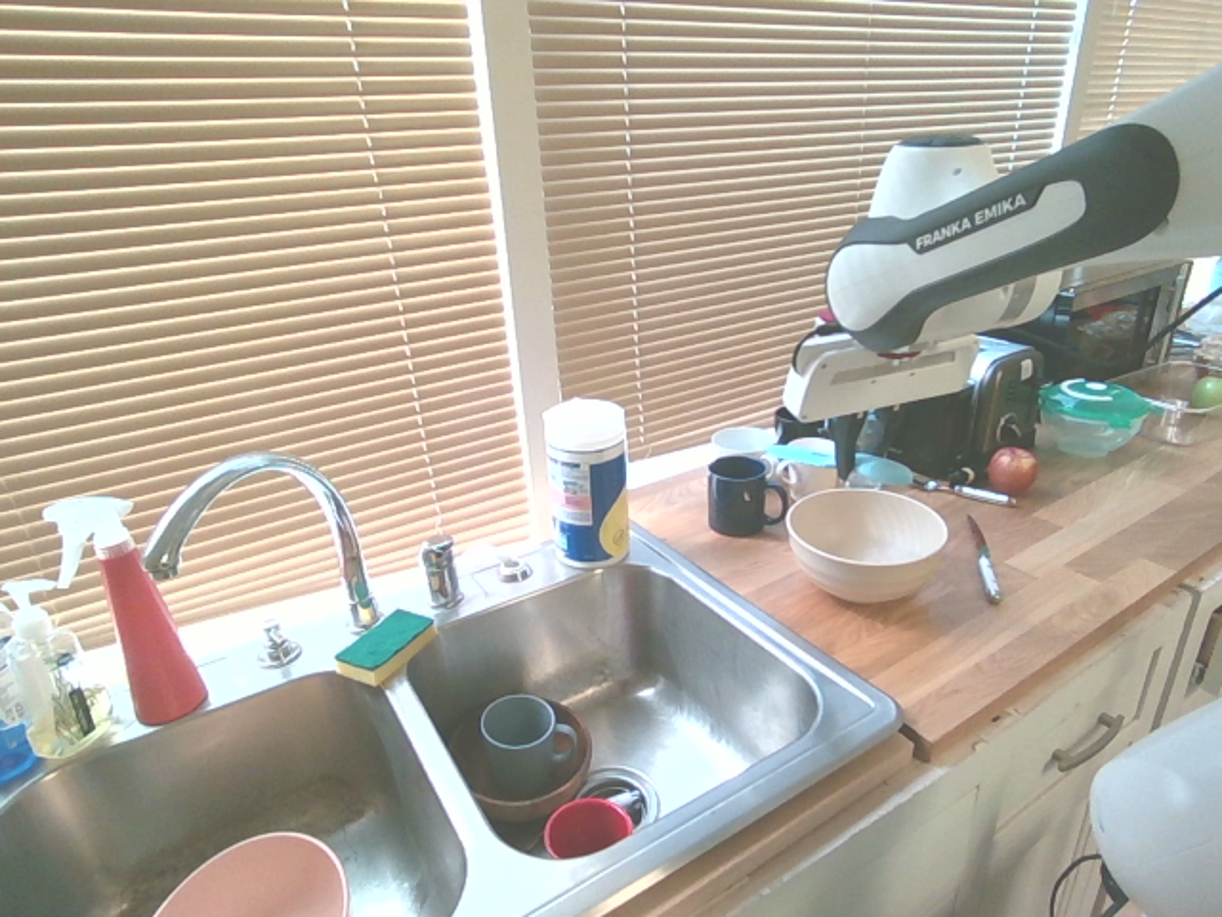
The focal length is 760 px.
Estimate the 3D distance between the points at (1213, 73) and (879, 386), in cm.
38.8
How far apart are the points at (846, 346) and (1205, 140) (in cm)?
35.1
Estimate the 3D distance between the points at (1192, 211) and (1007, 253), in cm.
9.2
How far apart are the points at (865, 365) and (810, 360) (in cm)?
6.1
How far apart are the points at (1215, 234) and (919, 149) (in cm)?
26.4
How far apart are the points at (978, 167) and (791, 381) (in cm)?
23.8
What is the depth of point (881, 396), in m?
0.76
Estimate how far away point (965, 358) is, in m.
0.76
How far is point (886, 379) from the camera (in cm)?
74.9
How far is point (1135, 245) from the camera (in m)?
0.42
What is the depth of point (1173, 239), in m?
0.41
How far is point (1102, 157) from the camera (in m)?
0.41
